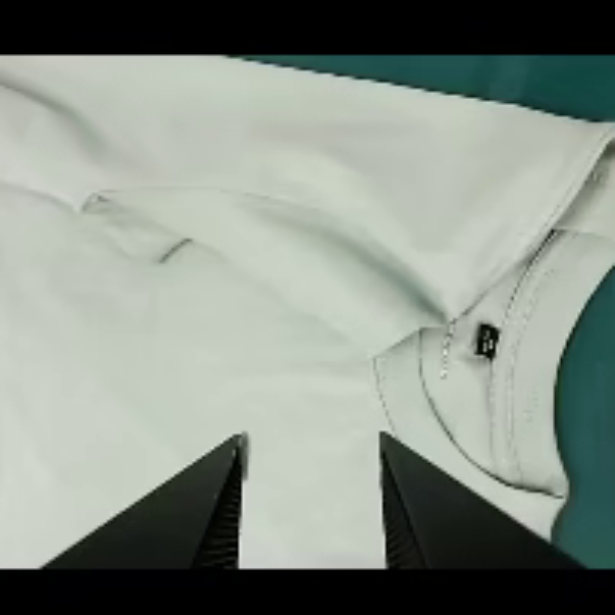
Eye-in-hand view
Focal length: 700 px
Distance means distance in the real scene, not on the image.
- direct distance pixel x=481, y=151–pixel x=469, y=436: 13.9 cm
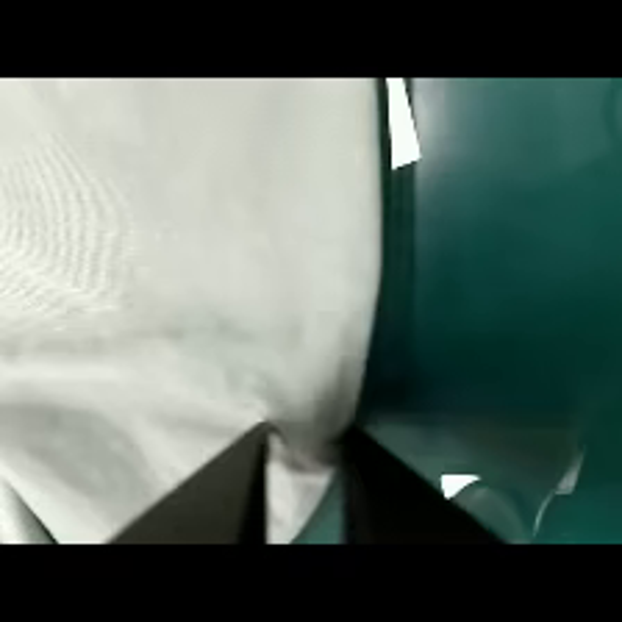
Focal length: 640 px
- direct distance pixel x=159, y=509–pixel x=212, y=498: 1.0 cm
